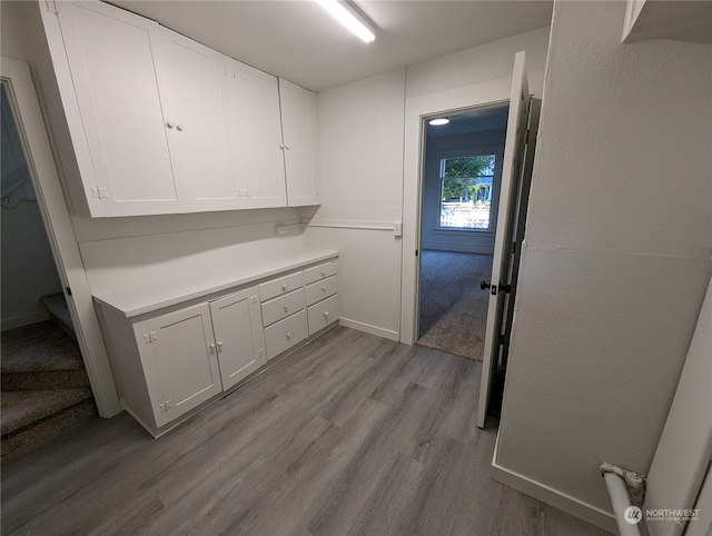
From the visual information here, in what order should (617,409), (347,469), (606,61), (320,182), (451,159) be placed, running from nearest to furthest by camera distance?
(606,61), (617,409), (347,469), (320,182), (451,159)

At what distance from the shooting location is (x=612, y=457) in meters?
1.15

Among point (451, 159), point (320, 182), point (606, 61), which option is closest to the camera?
point (606, 61)

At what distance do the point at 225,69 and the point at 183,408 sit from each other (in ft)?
7.82

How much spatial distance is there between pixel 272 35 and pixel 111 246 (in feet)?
5.66

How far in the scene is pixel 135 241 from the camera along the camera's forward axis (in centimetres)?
195

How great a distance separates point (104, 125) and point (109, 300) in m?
0.99

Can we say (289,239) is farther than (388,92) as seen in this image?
Yes

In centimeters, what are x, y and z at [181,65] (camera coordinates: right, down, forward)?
(-112, -131, 180)

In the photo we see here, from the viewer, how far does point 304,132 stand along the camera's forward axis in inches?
108

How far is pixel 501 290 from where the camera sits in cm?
161

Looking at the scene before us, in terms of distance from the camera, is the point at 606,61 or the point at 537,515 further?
the point at 537,515

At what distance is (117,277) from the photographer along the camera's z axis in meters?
1.87

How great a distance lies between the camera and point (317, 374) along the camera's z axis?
2.32 metres

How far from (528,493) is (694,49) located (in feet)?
6.03

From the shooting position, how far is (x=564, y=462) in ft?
4.13

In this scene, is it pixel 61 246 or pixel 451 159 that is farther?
pixel 451 159

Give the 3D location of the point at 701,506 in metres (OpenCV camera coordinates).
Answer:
(0.99, 0.68, 0.80)

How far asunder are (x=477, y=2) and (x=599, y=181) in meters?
1.29

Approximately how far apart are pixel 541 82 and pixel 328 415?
8.69ft

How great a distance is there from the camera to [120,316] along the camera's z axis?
158 centimetres

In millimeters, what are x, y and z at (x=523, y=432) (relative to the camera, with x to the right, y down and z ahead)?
(799, 783, 1334)

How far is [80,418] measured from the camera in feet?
6.13
